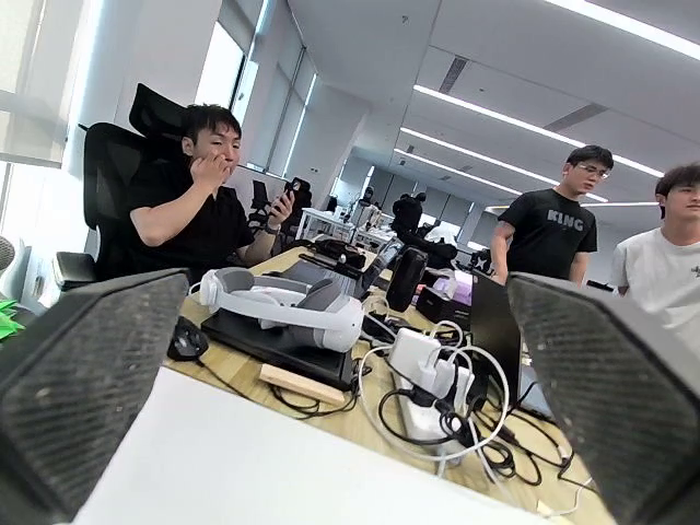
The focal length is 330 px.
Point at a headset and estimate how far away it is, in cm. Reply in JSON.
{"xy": [322, 317], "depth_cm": 54.6}
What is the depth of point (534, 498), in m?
0.455
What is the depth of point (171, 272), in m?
0.084
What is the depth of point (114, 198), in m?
0.926
